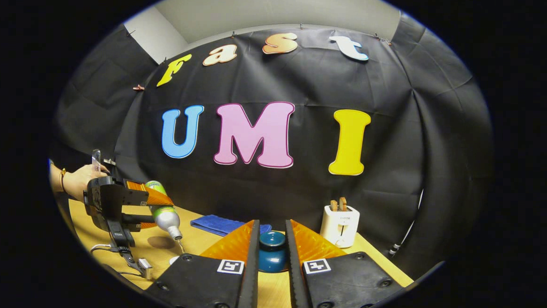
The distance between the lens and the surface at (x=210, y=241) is 43 cm.
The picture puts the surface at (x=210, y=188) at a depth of 67 cm.
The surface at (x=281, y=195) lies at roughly 61 cm from the camera.
